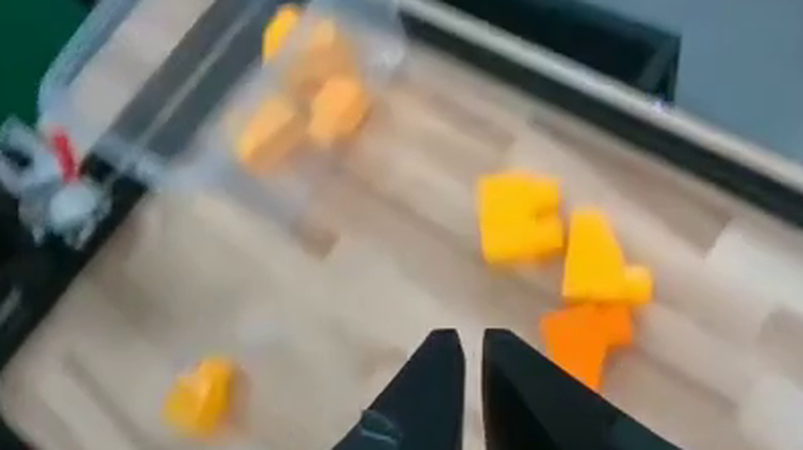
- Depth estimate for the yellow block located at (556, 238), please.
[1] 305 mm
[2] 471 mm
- 2
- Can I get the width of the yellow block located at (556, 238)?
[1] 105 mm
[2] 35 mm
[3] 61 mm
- 3
